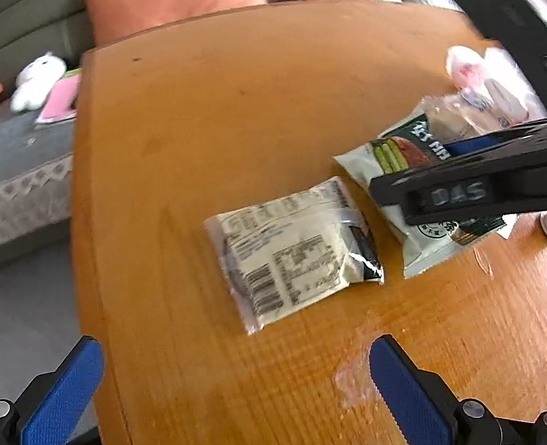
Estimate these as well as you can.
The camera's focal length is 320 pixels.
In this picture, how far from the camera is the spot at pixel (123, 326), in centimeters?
That's 16.5cm.

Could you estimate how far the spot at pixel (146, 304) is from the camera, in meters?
About 0.173m.

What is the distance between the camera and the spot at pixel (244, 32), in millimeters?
Close to 360mm.

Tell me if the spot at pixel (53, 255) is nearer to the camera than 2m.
yep

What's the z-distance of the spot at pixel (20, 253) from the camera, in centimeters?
77.4cm or so.

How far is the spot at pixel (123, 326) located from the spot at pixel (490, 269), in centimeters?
Around 24.3cm, point to point.

